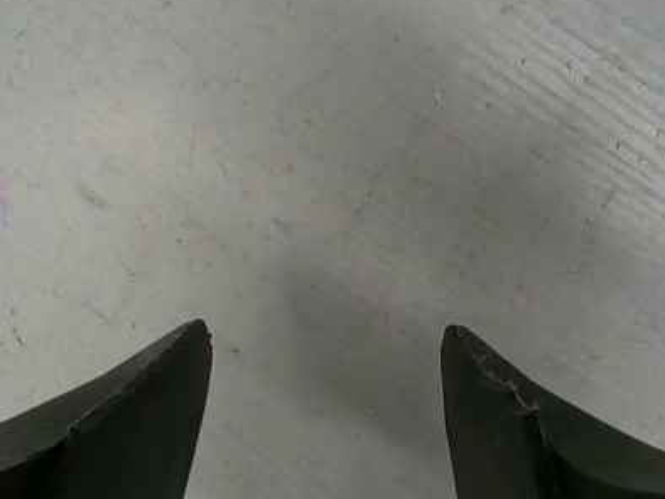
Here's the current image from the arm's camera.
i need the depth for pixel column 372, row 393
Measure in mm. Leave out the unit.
179
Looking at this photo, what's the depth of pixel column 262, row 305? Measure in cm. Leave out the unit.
18.5
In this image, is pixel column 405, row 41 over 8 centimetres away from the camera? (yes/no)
yes
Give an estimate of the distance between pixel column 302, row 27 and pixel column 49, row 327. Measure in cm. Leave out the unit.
11.9
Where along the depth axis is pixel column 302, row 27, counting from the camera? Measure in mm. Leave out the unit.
171
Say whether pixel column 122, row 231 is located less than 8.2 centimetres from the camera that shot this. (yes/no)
no
